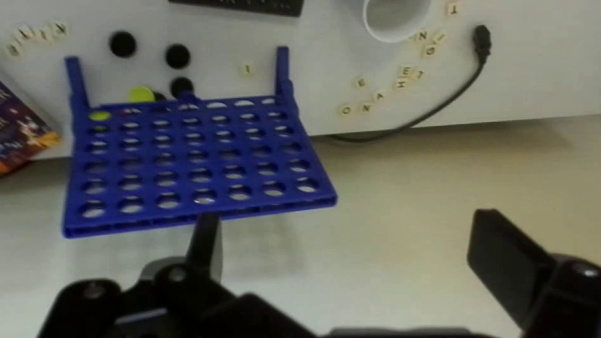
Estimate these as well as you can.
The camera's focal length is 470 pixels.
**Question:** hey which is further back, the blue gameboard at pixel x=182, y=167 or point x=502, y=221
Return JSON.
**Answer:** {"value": "blue gameboard at pixel x=182, y=167"}

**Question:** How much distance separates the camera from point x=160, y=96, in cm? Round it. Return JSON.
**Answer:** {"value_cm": 62}

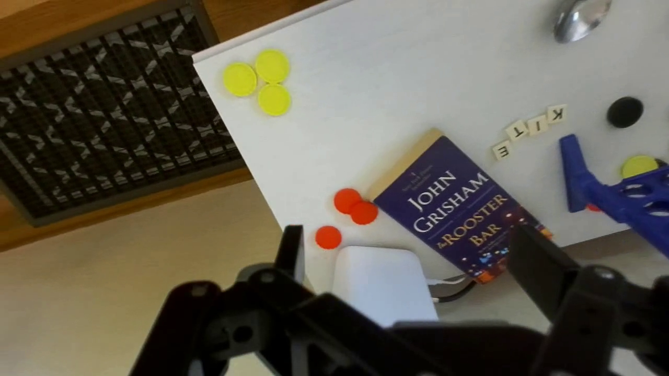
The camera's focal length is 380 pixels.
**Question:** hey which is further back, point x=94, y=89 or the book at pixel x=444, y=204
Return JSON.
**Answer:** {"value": "point x=94, y=89"}

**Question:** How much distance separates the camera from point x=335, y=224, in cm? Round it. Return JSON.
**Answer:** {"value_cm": 46}

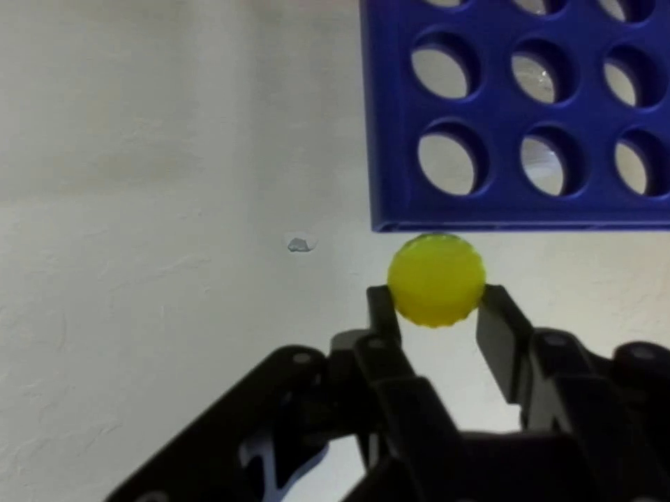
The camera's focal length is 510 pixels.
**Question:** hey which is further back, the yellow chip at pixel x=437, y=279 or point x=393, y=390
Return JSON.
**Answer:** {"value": "yellow chip at pixel x=437, y=279"}

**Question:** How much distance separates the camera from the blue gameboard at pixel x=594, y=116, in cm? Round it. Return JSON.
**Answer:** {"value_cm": 17}

